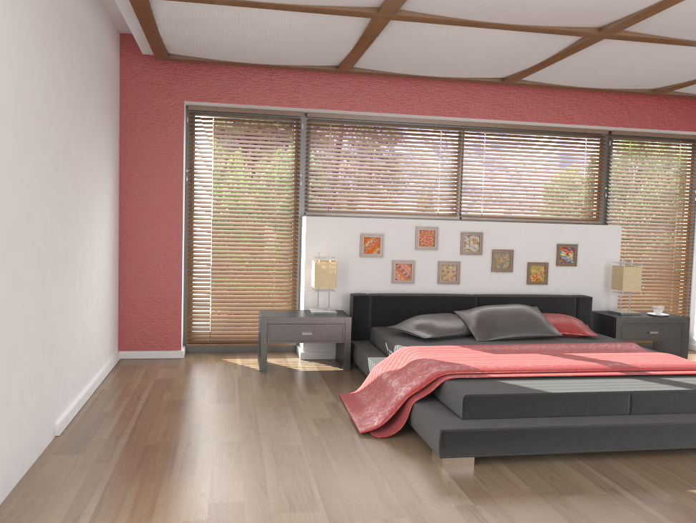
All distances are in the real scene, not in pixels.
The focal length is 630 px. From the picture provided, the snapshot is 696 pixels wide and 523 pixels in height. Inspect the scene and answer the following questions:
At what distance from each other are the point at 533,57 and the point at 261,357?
295cm

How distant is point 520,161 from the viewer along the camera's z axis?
5.94 m

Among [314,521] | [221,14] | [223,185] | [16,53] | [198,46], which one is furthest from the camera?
[223,185]

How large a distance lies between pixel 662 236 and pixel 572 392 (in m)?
3.68

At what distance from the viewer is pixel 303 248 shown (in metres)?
5.43

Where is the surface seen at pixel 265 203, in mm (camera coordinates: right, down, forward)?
(-710, -497, 5471)

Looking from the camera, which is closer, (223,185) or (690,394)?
(690,394)

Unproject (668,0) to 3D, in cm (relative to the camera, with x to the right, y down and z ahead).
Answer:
(168, -137, 334)

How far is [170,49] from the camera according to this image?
15.2ft

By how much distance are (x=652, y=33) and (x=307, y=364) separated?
338 centimetres

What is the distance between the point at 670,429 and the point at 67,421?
317 centimetres

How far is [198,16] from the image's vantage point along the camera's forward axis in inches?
149

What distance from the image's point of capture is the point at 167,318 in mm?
5197

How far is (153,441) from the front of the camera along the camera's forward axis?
10.6ft

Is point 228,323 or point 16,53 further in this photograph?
point 228,323

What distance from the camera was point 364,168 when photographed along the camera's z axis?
5595 millimetres

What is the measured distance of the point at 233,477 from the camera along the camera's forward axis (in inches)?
111

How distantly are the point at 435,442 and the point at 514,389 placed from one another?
0.55m

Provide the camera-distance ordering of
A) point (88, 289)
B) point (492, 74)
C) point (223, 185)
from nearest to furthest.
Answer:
point (88, 289), point (492, 74), point (223, 185)

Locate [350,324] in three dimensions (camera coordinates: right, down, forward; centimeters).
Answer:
(2, 49, 493)

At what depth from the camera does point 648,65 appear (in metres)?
4.52

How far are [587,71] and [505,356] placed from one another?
92.1 inches

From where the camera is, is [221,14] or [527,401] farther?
[221,14]
